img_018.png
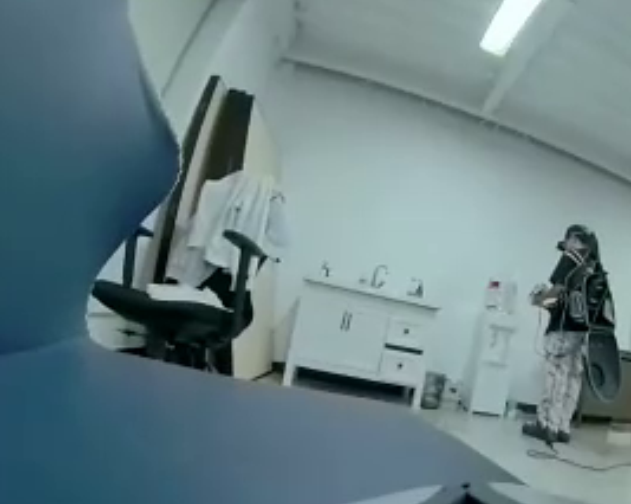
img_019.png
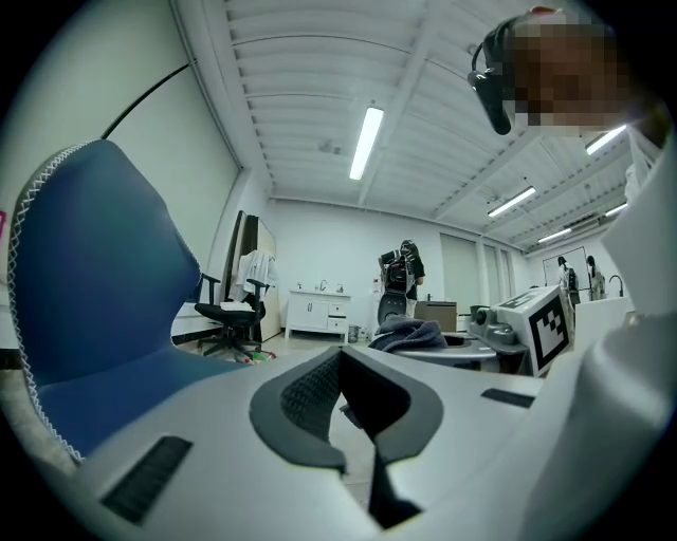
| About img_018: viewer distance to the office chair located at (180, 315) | 1.33 m. |
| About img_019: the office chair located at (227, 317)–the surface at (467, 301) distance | 4.95 m. |
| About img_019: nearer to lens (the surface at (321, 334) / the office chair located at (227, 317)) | The office chair located at (227, 317). |
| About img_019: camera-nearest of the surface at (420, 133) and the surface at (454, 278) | The surface at (420, 133). |
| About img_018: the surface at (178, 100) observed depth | 2.36 m. |
